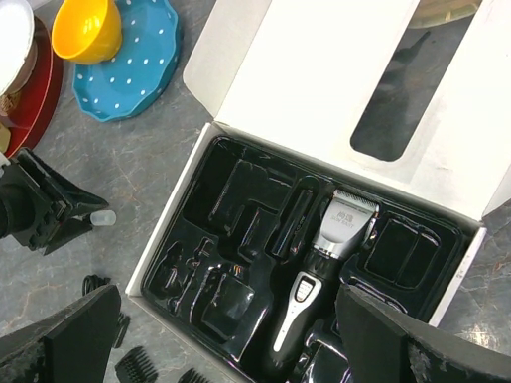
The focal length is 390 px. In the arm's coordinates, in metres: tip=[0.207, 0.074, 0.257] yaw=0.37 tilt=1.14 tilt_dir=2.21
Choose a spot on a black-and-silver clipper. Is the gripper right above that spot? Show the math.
Black-and-silver clipper: pixel (318, 283)
Spot straight below the gripper: (360, 308)
Error right in the picture ≈ -0.024 m
Error up in the picture ≈ 0.020 m
Picture right, in the arm's axes = (cos(yaw), sin(yaw)) = (cos(0.37), sin(0.37)) = (0.932, 0.362)
Picture up, in the arm's axes = (-sin(yaw), cos(yaw)) = (-0.362, 0.932)
Move = error right × picture right + error up × picture up = -0.024 × (0.932, 0.362) + 0.020 × (-0.362, 0.932) = (-0.030, 0.010) m
New position = tip + move = (0.207, 0.074) + (-0.030, 0.010) = (0.177, 0.084) m
Distance to move = √((-0.030)² + 0.010²) = 0.032 m
Lined up (within 0.02 m)? 0.032 ≥ 0.02, so no
